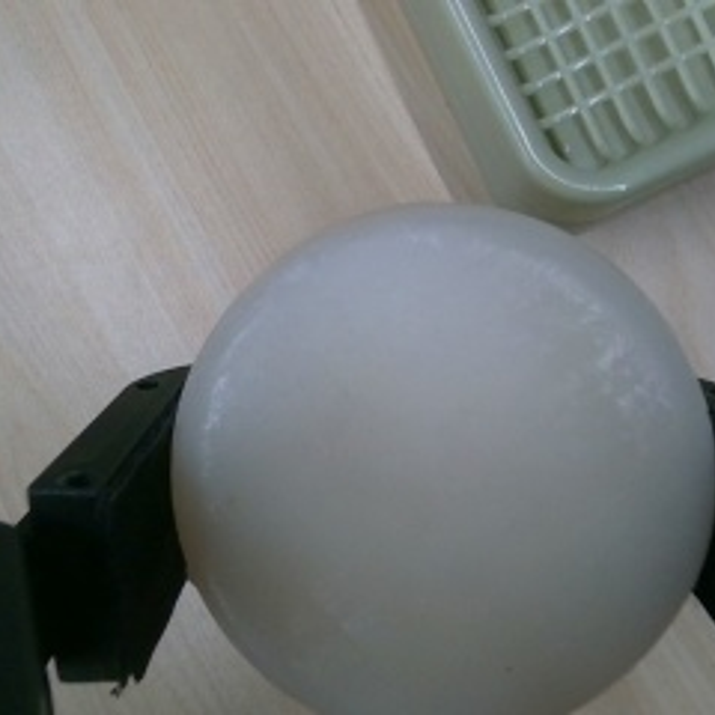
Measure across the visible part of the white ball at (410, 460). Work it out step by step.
Physical size ≈ 6.4 cm
Edge pixels: (174, 460), (713, 460)
Size in pixels = 713 − 174 = 539 px
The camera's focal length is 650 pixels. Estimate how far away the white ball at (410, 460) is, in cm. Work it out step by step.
Distance from the camera = focal length × physical size ÷ size in pixels = 650 × 6.4 ÷ 539 = 7.7 cm
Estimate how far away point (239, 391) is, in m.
0.074
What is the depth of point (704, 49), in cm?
16.1
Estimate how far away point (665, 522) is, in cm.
7.4
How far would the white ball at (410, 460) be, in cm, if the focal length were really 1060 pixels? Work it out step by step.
Distance from the camera = focal length × physical size ÷ size in pixels = 1060 × 6.4 ÷ 539 = 12.6 cm
